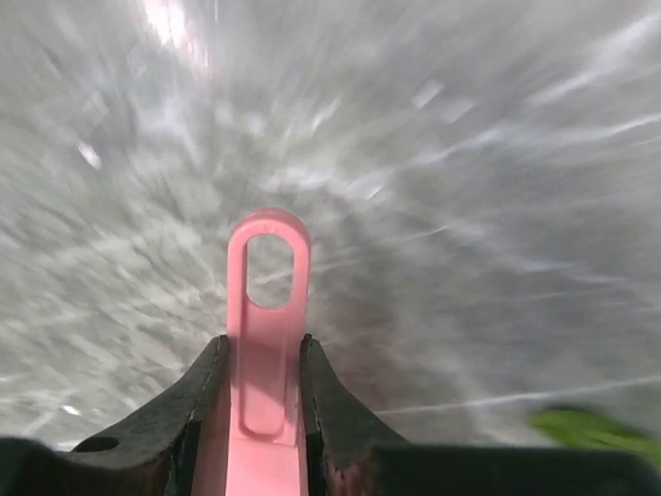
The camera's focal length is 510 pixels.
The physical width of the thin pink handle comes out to 2.1 cm.
